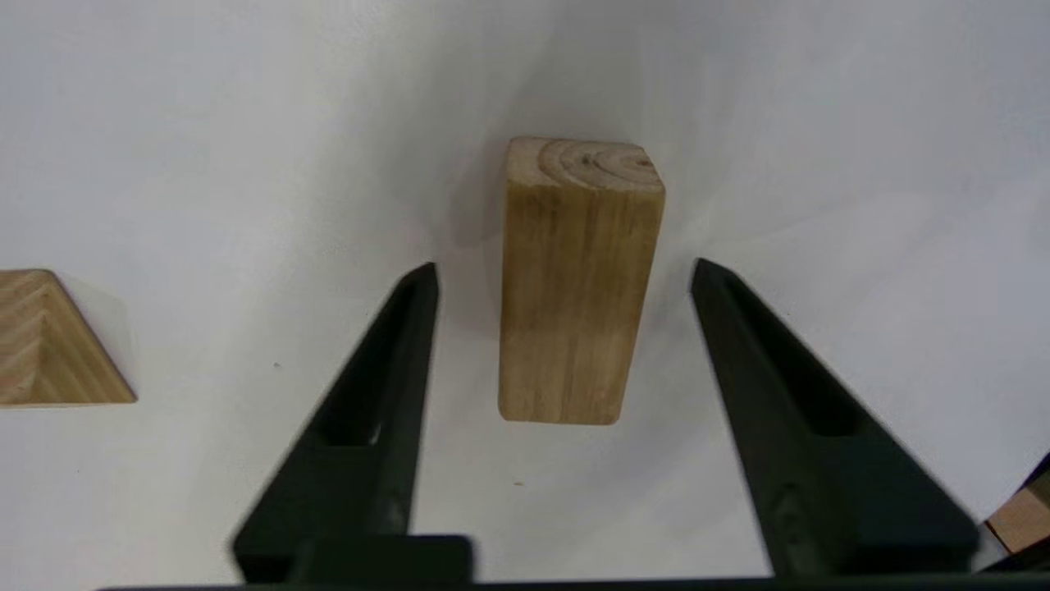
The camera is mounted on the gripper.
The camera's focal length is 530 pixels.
Tell me how wide the arched block seen at [578, 279] is.
(A) 1.4 centimeters (B) 12.8 centimeters (C) 6.0 centimeters (D) 2.9 centimeters
(D)
real length of the arched block seen at [578, 279]?
(A) 6.4 centimeters (B) 11.9 centimeters
(A)
Which sits closer to the camera, the arched block seen at [578, 279] or the triangular block seen at [48, 341], in this frame?
(A) the arched block (B) the triangular block
(A)
Estimate how far the triangular block seen at [48, 341] lies from the arched block seen at [578, 279] in the physical scene.
(A) 1.7 centimeters (B) 7.0 centimeters (C) 14.0 centimeters (D) 3.5 centimeters
(C)
